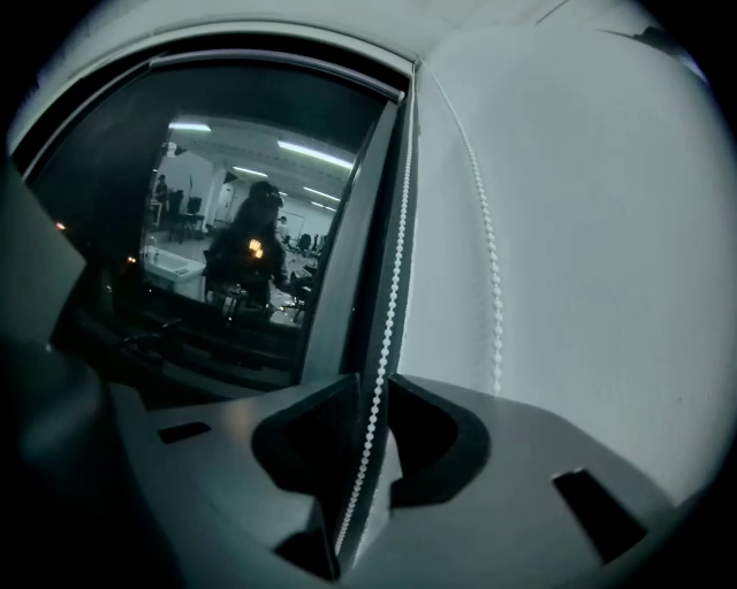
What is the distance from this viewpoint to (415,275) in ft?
0.50

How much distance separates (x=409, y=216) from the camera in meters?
0.17

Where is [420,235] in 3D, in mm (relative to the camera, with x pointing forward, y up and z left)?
(161, 54, -50)

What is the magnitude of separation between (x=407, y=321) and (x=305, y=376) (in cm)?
10.1

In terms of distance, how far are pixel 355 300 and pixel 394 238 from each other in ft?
0.23

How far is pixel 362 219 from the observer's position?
183mm

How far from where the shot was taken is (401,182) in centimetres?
18.5

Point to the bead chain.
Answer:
(393, 295)

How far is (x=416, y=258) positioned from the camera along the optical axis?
15.7cm

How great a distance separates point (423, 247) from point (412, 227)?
0.113 ft

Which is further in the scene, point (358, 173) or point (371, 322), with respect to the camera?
point (358, 173)

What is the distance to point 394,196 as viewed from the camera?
0.572 ft

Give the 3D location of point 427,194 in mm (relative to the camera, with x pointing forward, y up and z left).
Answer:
(169, 105, -63)

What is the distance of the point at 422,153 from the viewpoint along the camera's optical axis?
8.19 inches

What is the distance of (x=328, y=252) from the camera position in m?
0.16

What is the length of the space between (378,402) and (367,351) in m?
0.05
